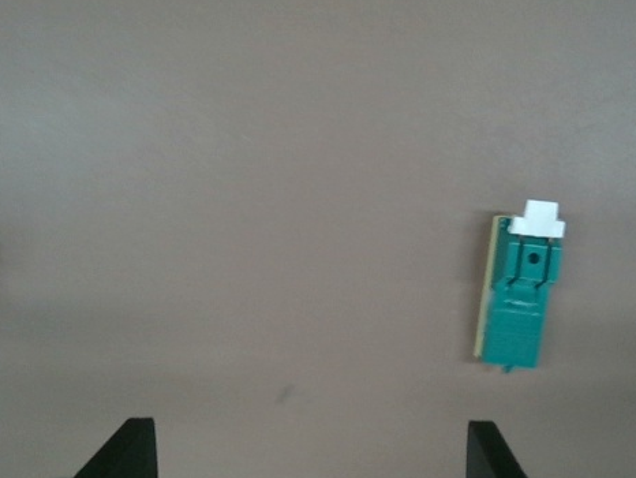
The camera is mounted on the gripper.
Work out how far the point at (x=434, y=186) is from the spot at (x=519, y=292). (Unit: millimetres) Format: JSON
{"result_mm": 110}

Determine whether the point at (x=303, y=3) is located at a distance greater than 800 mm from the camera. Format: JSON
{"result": false}

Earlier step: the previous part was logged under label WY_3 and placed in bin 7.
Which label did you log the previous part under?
WY_3

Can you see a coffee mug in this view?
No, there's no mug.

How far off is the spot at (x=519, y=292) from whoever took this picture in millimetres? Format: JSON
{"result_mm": 406}

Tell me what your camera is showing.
A small teal plastic part with a white piece at one end lies on a plain grayish-brown surface, with the tips of two dark gripper fingers at the bottom edge.

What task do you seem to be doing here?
Probably picking up a small part

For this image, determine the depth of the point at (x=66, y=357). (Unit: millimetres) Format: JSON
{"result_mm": 459}

